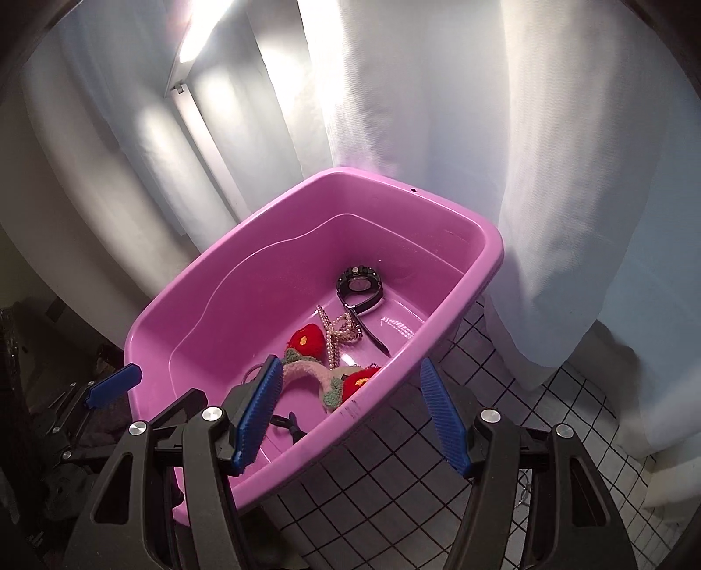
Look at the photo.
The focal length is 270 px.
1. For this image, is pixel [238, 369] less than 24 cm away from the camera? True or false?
False.
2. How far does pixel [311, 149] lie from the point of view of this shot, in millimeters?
It's about 400 mm away.
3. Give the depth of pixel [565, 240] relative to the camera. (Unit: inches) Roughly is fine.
About 5 in.
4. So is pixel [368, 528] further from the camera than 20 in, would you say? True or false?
False.
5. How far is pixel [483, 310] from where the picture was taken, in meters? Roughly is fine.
Close to 0.37 m.
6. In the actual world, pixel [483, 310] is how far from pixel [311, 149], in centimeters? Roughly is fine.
The distance is about 38 cm.
